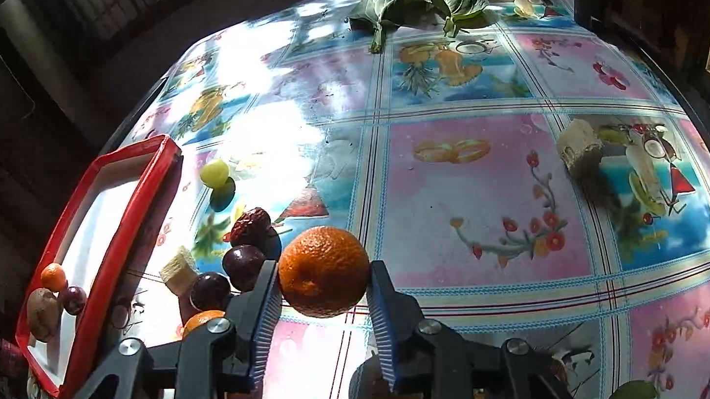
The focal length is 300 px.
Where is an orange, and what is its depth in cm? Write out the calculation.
Pixel: (323, 268)
Edges: (278, 271), (369, 271)
Size in pixels = 369 - 278 = 91 px
True size ~ 3.4 cm
Depth = focal length * true size / size in pixels = 300 * 3.4 / 91 = 11.2 cm
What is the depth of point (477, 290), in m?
0.129
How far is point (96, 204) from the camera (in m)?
0.331
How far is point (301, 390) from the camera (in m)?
0.128
